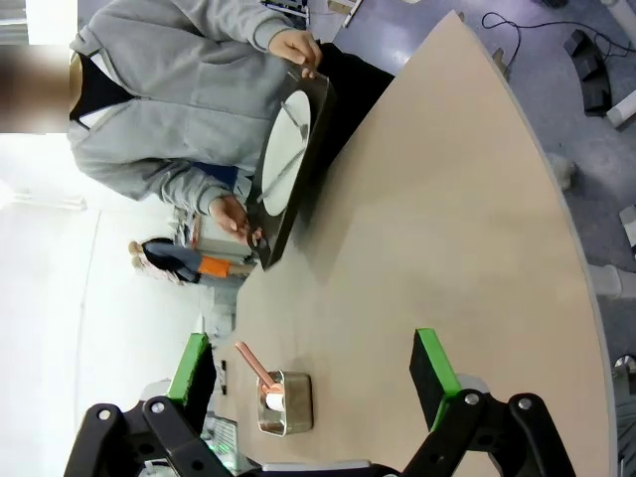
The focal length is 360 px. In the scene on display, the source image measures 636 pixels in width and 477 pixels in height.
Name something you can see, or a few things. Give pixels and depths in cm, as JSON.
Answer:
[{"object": "table", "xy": [447, 198], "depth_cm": 37.2}]

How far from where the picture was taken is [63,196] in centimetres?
394.5

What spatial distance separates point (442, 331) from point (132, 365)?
14.593 feet

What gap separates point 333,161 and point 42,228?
477.0cm

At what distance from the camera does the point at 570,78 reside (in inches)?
36.77

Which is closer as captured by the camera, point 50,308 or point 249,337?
point 249,337

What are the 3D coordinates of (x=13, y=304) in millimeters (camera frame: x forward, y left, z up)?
(3272, 3797, -743)

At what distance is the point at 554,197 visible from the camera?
0.247m

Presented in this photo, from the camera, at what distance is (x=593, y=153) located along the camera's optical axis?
2.877ft

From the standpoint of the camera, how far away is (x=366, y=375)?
46.8 centimetres

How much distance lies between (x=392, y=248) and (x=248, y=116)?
0.508 meters

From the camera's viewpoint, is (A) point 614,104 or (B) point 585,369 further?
(A) point 614,104

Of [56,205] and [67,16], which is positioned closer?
[67,16]

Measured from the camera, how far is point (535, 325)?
0.250m

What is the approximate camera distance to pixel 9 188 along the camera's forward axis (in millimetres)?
3539

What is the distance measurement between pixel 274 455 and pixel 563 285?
76.0cm

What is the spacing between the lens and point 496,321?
0.289 m

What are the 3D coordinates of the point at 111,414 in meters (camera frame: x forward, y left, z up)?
(0.083, 0.059, -0.049)
